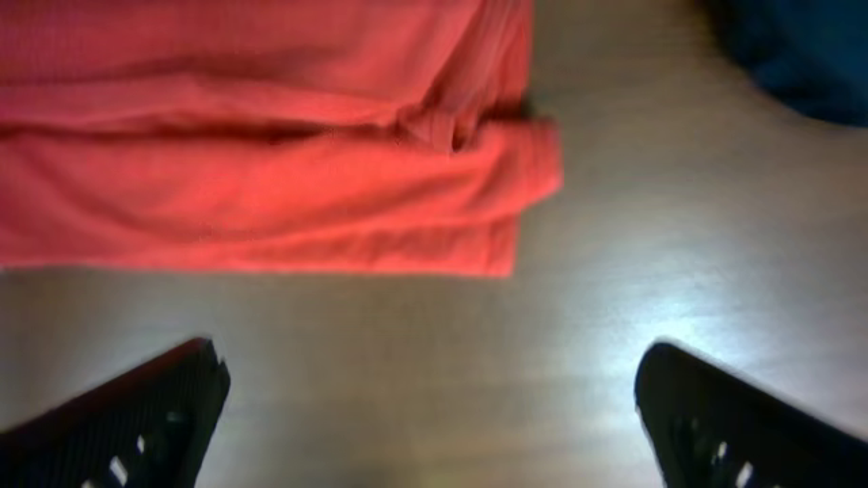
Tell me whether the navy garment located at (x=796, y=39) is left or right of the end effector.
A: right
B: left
A: right
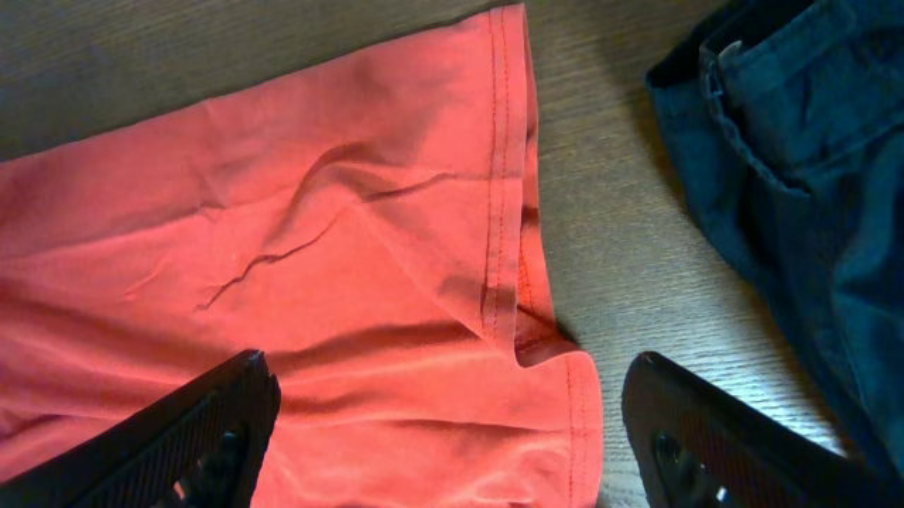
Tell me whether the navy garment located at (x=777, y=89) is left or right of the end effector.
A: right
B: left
A: right
